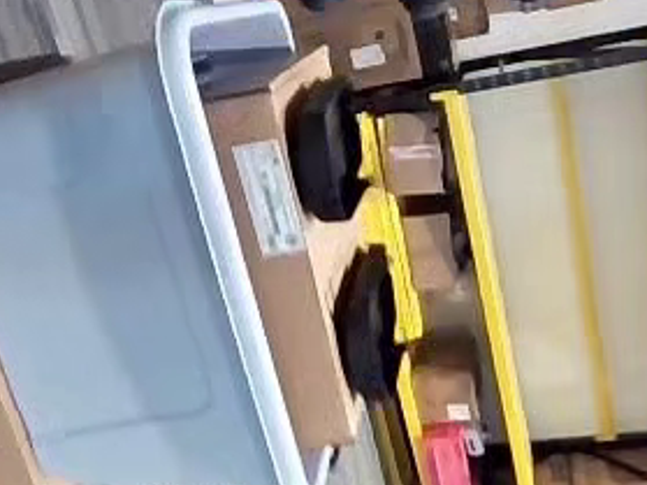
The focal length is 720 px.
<question>Camera distance of the spot at pixel (142, 444)? Report lengths in centimetres. Answer in JSON.</question>
<answer>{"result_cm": 83.1}</answer>
<question>I want to know how far the spot at pixel (103, 249) is from the camera. Report lengths in centimetres. Answer in JSON.</question>
<answer>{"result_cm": 74.0}</answer>
<question>By how much does the camera's distance to the spot at pixel (573, 142) exceed its distance to the spot at pixel (26, 31)? Report lengths in centimetres. Answer in JSON.</question>
<answer>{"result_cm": 124.6}</answer>
<question>What depth does the camera see the spot at pixel (207, 154) at? Report lengths in centimetres. Answer in JSON.</question>
<answer>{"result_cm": 66.8}</answer>
<question>From where this photo was taken, how far away is the spot at pixel (202, 265)? Report lengths in centimetres. Answer in JSON.</question>
<answer>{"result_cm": 71.9}</answer>
<question>How far does the spot at pixel (302, 388) sit from the spot at pixel (26, 31)? Report lengths in centimetres. Answer in JSON.</question>
<answer>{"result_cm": 77.5}</answer>
<question>distance camera the spot at pixel (302, 388)
Report lengths in centimetres. Answer in JSON.</question>
<answer>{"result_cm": 78.0}</answer>
